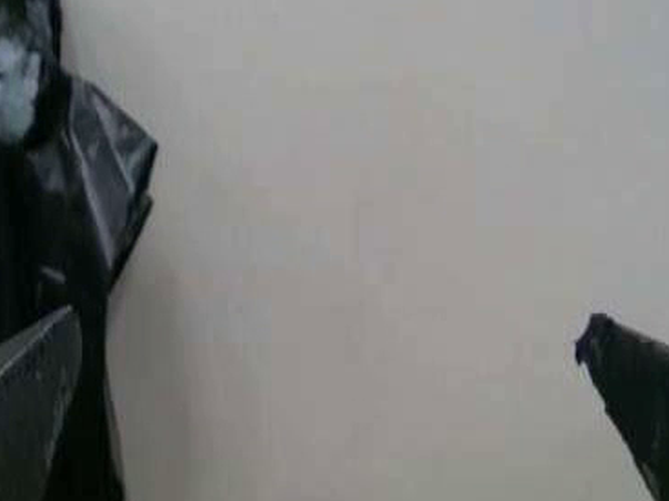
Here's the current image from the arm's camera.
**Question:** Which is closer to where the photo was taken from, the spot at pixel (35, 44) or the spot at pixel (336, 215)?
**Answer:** the spot at pixel (35, 44)

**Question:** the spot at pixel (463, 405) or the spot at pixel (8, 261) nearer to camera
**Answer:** the spot at pixel (8, 261)

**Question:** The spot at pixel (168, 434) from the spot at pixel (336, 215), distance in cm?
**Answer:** 21.5 cm

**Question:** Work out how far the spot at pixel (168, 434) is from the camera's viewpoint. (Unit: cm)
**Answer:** 52.8 cm

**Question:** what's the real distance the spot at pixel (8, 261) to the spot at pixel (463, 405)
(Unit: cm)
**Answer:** 41.0 cm

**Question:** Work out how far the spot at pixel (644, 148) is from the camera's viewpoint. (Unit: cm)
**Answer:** 54.4 cm

